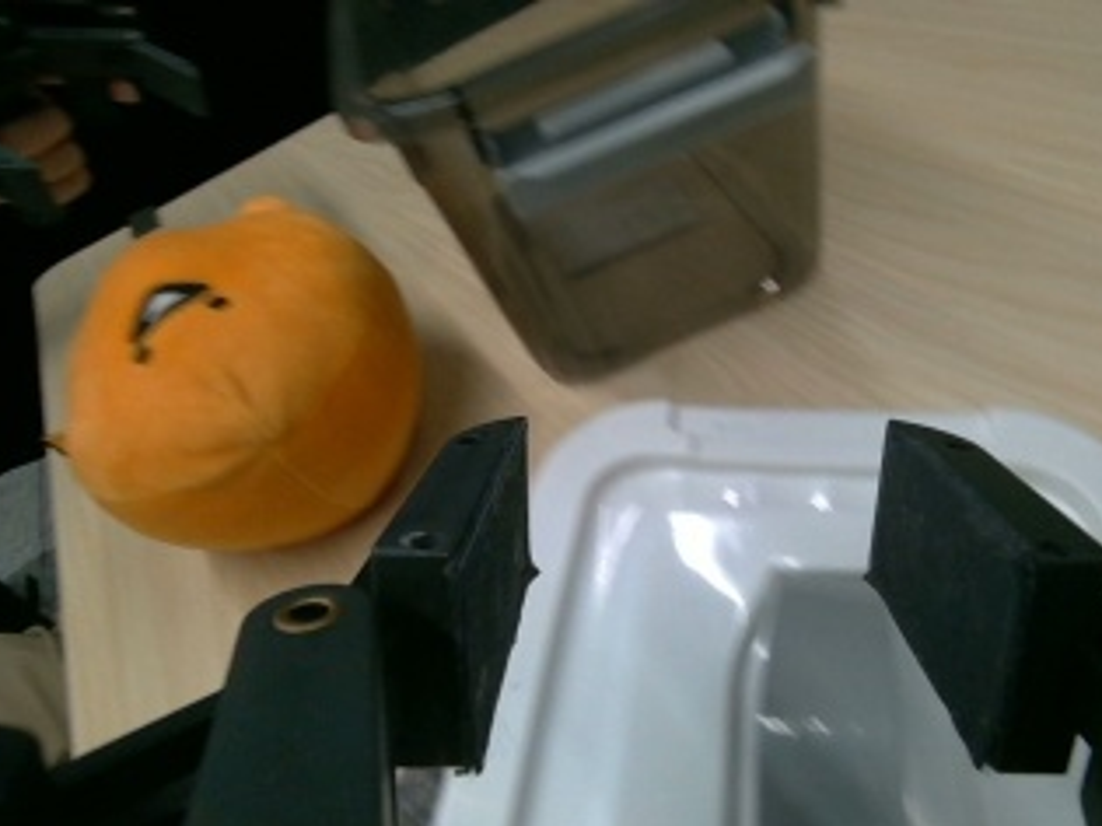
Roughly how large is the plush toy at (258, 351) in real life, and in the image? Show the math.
Physical size: about 11.9 cm
Opposite edges: (178, 540), (316, 218)
Size in pixels = sqrt((316 - 178)^2 + (540 - 218)^2) = 350 px
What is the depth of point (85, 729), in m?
0.257
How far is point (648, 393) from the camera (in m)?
0.292
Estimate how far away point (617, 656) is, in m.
0.187
